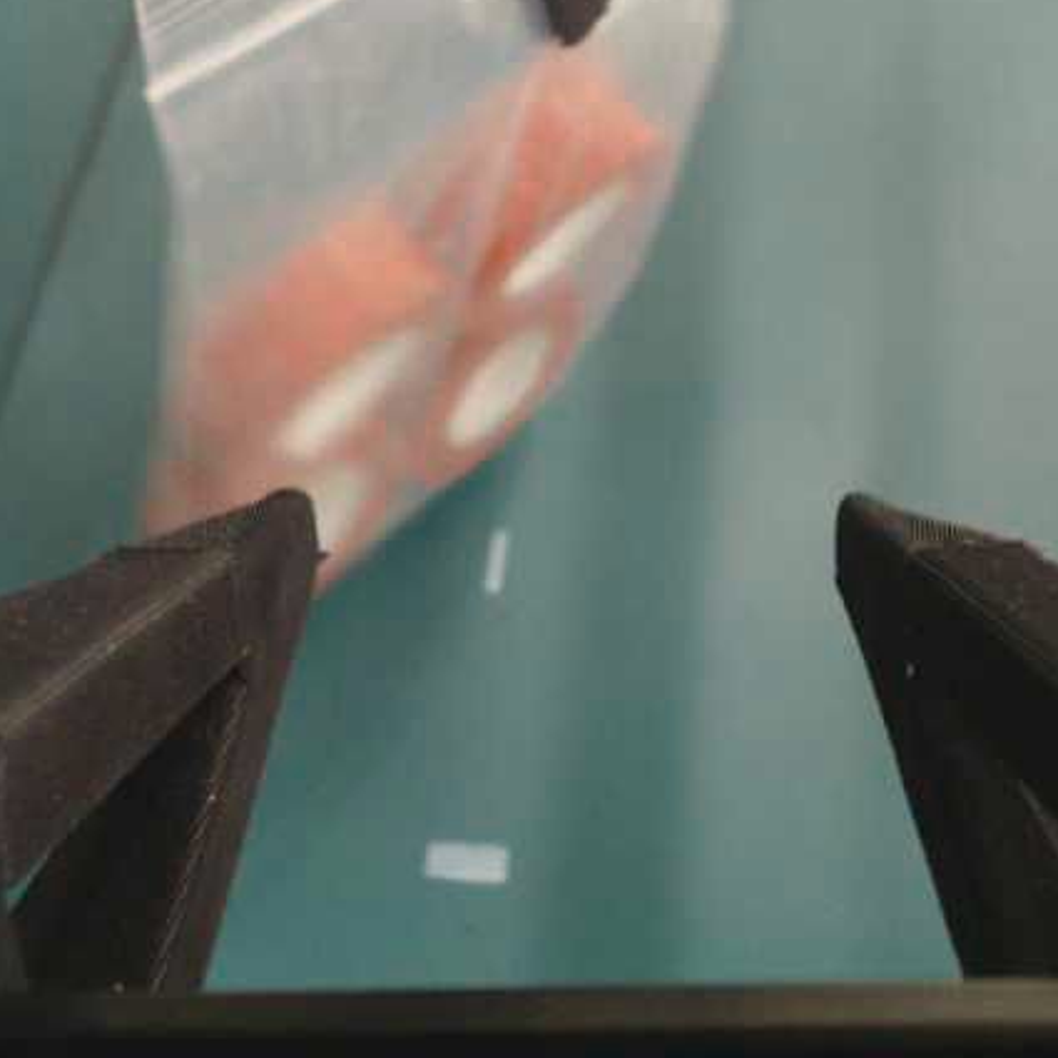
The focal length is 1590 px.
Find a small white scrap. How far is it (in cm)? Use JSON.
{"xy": [451, 860], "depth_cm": 34.7}
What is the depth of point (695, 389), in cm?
42.9
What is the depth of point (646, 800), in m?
0.362
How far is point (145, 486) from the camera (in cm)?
38.2
